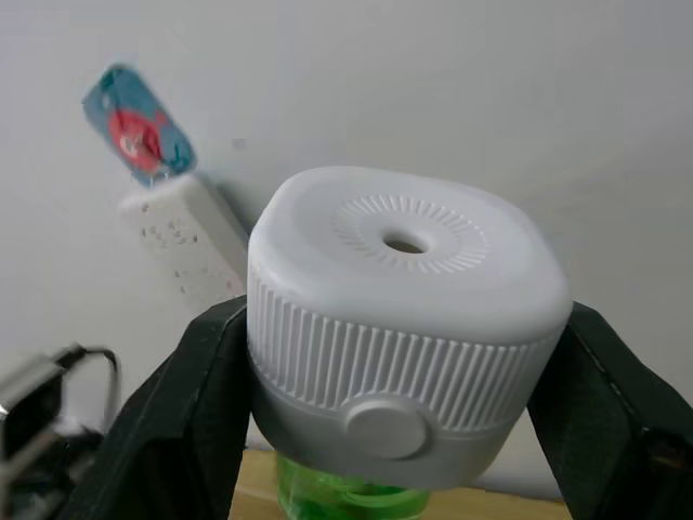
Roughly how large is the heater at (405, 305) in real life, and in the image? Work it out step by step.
Real size: about 6.5 cm
Edge pixels: (373, 481), (428, 179)
Apparent size = sqrt((428 - 373)^2 + (481 - 179)^2) = 307 px
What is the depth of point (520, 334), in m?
0.062
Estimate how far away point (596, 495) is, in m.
0.066
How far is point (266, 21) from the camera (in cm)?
23.1
